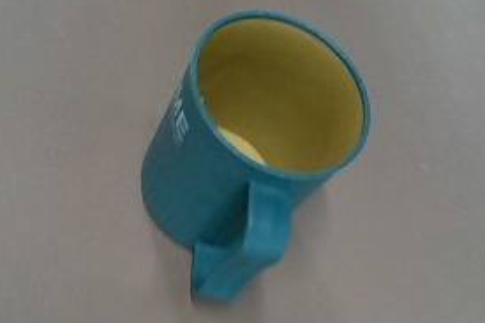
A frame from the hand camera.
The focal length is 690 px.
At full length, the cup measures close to 12cm.
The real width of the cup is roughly 7cm.
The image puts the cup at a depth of 34cm.
